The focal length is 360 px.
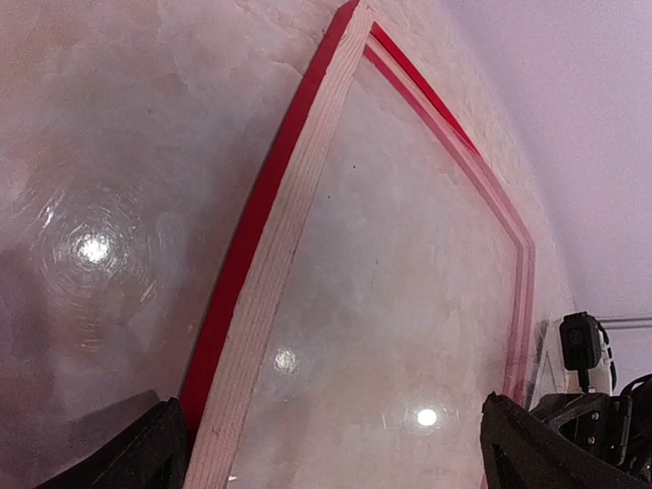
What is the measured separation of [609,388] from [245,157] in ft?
1.182

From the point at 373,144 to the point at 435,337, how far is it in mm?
129

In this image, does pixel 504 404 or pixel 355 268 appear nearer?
pixel 504 404

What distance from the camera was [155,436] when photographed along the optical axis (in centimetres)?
7.7

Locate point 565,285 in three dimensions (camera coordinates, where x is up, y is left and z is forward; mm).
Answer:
(-80, -474, 603)

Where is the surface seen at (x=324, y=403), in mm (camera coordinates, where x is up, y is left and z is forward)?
(-73, 1, 154)

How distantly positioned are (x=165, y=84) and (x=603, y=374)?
15.44 inches

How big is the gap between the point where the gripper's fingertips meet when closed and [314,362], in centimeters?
5.9

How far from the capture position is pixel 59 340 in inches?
3.34

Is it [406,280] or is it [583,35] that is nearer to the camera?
[406,280]

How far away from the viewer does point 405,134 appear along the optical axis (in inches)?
8.82

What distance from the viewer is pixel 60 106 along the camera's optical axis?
0.089 metres

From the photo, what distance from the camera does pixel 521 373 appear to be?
329mm

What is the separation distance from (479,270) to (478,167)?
9.1cm

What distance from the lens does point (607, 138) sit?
0.388 meters

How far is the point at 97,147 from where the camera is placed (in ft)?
0.322

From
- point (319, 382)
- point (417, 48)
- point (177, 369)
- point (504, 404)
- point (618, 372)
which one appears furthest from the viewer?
point (618, 372)

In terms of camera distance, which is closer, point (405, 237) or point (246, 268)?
point (246, 268)

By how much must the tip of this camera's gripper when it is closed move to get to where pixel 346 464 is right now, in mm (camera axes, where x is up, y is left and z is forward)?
(-60, -9, 65)

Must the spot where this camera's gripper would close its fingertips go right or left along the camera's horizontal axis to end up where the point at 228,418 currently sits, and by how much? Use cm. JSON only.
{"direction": "left", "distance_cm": 3.2}

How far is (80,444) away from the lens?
0.083 m

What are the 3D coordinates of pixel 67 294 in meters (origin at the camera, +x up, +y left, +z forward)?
(-0.015, 0.078, 0.089)

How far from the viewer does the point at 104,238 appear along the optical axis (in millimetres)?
99

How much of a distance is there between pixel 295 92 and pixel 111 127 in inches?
3.51

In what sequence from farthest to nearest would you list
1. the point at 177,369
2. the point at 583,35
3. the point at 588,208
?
1. the point at 588,208
2. the point at 583,35
3. the point at 177,369

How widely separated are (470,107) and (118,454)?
36.7 cm

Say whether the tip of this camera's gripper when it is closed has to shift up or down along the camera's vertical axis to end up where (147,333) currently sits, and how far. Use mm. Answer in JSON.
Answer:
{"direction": "up", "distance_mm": 22}
